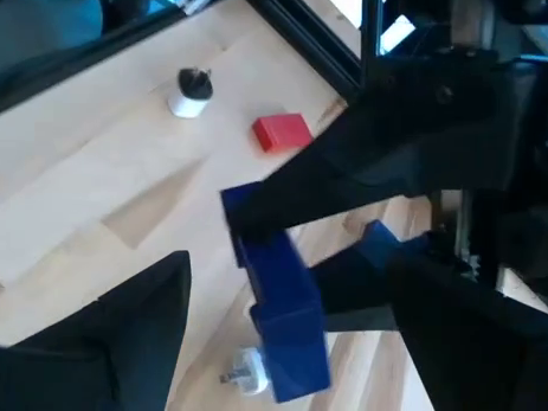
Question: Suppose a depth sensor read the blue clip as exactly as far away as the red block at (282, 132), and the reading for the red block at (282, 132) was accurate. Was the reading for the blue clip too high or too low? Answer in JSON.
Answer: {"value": "too high"}

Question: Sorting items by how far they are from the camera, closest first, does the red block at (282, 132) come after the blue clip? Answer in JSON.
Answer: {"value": "yes"}

